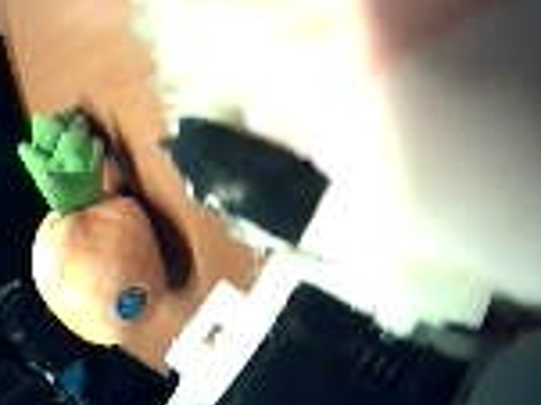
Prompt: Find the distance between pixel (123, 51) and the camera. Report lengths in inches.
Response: 4.6 inches

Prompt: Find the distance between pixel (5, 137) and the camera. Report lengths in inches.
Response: 7.3 inches

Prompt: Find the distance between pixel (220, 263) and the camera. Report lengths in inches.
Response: 6.7 inches

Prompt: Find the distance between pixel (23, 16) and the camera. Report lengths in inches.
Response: 5.2 inches

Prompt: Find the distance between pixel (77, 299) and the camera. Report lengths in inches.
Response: 4.5 inches

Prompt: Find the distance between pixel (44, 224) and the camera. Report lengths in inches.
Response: 4.9 inches

